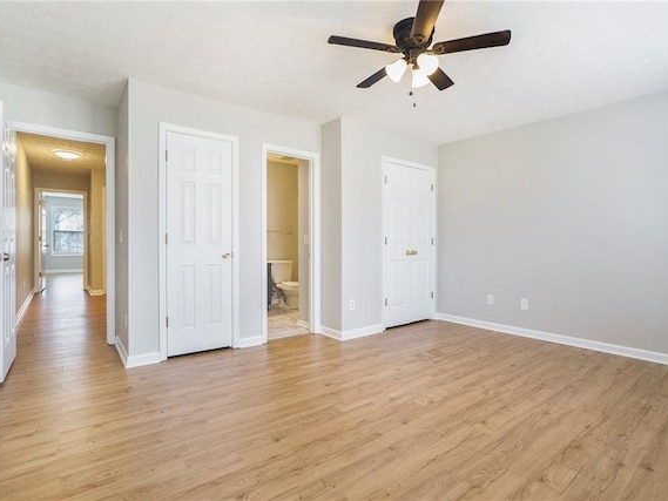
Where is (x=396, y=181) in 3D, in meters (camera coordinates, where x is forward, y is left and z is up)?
(4.59, -0.78, 0.87)

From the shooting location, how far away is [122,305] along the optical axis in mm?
3522

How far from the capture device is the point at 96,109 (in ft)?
12.1

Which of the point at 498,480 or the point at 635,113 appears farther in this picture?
the point at 635,113

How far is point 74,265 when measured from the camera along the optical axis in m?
12.7

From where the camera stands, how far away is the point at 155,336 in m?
3.25

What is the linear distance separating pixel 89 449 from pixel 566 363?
11.6 ft

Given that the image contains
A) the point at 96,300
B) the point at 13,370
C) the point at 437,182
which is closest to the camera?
the point at 13,370

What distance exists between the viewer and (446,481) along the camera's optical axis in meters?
1.61

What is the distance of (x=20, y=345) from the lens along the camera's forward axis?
3.77 meters

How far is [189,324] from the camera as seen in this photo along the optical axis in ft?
11.3

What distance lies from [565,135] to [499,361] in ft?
8.09

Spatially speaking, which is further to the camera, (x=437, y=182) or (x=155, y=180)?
(x=437, y=182)

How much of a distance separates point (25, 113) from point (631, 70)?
5059 mm

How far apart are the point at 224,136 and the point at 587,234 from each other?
3747 millimetres

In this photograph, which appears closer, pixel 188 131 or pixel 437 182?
pixel 188 131

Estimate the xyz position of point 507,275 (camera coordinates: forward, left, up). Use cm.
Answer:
(436, -208, -29)

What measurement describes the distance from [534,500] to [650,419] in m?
1.27

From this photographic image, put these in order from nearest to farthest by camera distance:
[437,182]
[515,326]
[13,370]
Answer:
[13,370]
[515,326]
[437,182]

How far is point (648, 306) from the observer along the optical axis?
3.28 meters

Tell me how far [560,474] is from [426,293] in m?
3.36

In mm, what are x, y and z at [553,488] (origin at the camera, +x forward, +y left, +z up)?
(1557, -943, -1021)

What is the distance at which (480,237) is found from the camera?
15.2 ft
